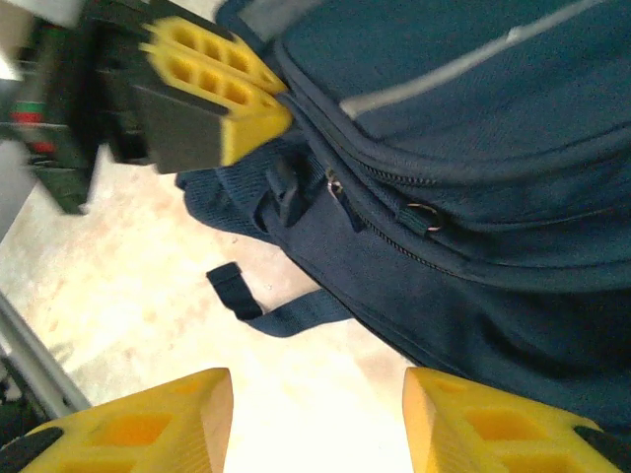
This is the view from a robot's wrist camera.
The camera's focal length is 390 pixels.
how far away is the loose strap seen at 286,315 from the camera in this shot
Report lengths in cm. ~28.0 cm
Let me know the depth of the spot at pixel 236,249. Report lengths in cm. ~33.2 cm
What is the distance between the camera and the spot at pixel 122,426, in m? ~0.069 m
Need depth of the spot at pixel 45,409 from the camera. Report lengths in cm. ~37.8 cm
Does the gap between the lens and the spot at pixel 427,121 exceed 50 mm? yes
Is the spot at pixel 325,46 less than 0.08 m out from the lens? no
